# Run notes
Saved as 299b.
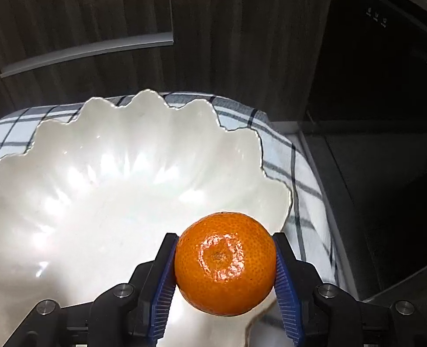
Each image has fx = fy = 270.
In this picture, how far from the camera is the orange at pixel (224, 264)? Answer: 9.3 cm
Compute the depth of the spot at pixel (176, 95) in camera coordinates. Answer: 36.5 cm
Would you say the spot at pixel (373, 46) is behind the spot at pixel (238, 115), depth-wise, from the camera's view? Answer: yes
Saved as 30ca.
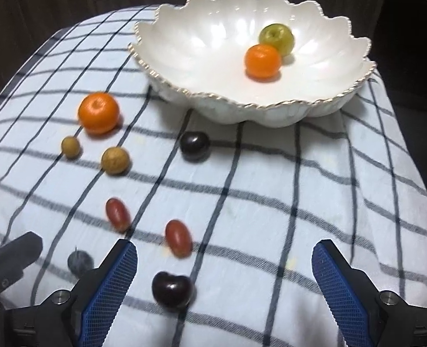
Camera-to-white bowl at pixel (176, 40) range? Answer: 33.8 cm
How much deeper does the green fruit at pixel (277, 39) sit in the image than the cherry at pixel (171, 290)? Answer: 13.4 cm
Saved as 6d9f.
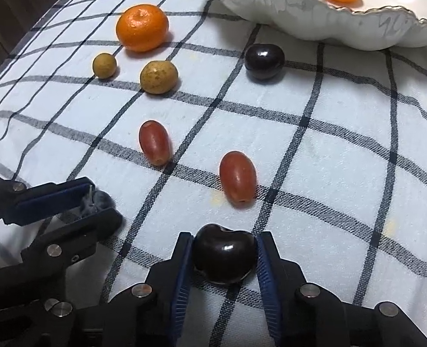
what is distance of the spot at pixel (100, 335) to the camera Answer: 6.2 cm
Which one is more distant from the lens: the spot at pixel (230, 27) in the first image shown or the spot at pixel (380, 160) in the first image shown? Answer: the spot at pixel (230, 27) in the first image shown
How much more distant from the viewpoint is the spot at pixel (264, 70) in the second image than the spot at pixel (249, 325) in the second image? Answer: 12.4 cm
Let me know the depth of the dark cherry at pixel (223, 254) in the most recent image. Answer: 10.6 cm
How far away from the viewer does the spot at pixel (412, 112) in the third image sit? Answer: 14.5 cm
